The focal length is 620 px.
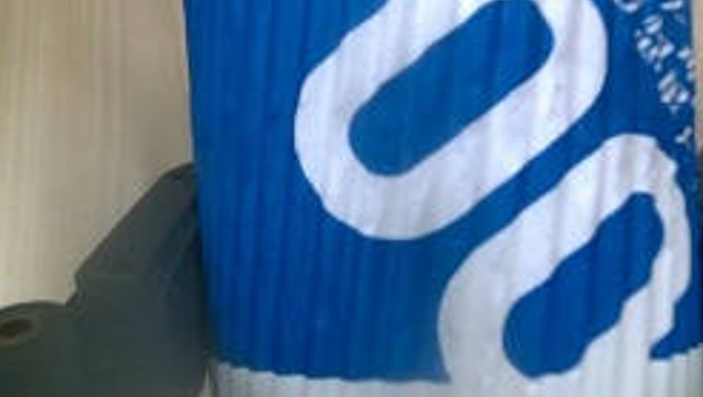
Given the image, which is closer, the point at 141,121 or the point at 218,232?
the point at 218,232

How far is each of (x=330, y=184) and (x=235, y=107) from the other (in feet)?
0.042

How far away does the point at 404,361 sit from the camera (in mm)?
61

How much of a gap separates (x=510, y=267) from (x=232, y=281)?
0.029m

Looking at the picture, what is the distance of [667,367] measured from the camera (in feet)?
0.207

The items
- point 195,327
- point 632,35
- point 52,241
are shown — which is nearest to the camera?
point 632,35

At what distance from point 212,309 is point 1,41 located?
0.186 meters

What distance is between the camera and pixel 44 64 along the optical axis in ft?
0.678

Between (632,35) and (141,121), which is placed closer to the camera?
(632,35)

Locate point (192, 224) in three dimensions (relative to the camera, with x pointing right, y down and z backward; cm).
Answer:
(-2.0, 0.3, -8.0)

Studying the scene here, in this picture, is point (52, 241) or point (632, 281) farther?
point (52, 241)

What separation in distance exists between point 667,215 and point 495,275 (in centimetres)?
1.9

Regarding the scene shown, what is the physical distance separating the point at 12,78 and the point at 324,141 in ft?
0.603

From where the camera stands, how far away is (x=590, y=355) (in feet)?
0.198

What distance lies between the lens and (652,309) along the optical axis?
2.42 inches

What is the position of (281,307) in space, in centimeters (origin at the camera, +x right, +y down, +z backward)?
(-0.7, 1.1, -6.5)

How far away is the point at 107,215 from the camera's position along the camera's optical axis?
18.0cm

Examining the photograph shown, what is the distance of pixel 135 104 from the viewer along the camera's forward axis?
7.80 inches

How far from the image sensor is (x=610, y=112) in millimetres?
57

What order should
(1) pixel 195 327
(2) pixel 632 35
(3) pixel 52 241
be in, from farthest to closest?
1. (3) pixel 52 241
2. (1) pixel 195 327
3. (2) pixel 632 35

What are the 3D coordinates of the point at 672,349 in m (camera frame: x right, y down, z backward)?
(0.033, 0.015, -0.063)

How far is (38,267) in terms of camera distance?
0.570 ft
